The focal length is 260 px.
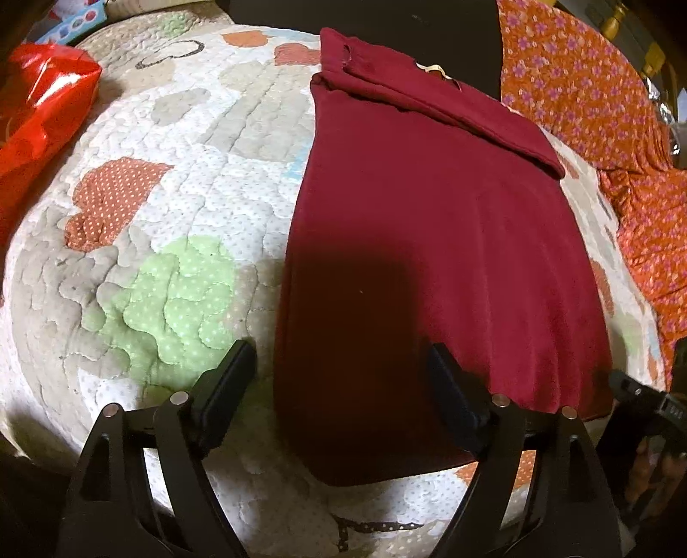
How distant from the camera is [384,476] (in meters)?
0.096

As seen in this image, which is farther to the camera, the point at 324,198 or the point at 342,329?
the point at 324,198

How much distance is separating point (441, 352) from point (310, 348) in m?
0.057

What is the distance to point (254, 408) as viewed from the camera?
105 millimetres

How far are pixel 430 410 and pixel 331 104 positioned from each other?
0.259m

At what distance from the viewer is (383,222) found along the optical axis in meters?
0.160

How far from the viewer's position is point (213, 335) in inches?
4.40

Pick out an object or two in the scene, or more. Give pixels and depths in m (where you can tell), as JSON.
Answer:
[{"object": "quilt", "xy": [180, 241], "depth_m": 0.129}, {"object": "plastic bag", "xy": [39, 116]}, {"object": "folded garment", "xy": [430, 241], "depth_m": 0.164}]

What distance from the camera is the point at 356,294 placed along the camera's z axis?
0.439 ft

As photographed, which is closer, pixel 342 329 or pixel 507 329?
pixel 342 329

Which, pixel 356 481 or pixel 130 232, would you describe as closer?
pixel 356 481

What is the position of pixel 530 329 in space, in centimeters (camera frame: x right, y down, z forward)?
(14.1, 3.6, 15.7)

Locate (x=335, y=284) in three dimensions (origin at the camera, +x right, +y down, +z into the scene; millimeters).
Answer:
(-2, 1, 134)

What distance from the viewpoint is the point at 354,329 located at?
125mm

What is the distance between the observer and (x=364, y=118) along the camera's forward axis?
0.213 m

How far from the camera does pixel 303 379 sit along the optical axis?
0.359 feet

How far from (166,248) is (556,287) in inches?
11.66

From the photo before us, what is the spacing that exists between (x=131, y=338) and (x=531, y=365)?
0.800 feet
